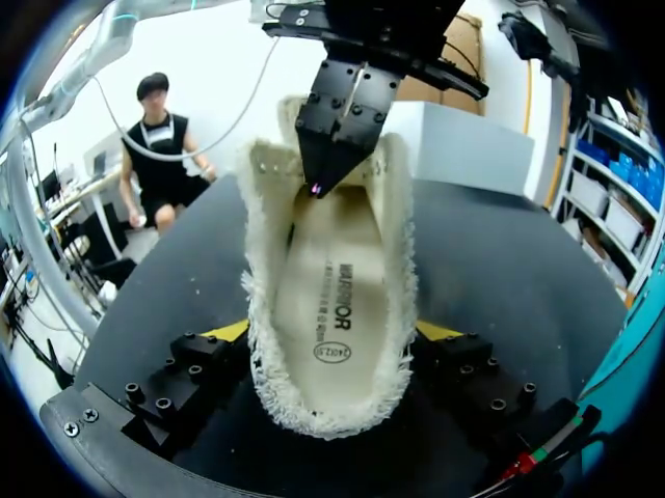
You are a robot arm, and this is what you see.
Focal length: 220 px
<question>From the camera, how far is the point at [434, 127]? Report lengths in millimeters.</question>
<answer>302 millimeters or so.</answer>
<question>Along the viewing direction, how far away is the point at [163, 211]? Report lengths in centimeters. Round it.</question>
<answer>Approximately 88 centimeters.</answer>
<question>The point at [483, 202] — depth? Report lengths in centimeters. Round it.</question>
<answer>30 centimeters, roughly.</answer>
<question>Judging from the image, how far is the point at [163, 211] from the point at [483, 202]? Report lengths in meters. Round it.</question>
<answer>1.27 meters or so.</answer>
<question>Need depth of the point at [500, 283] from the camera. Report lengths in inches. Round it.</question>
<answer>About 6 inches from the camera.</answer>
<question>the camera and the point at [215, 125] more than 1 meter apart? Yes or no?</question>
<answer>Yes</answer>
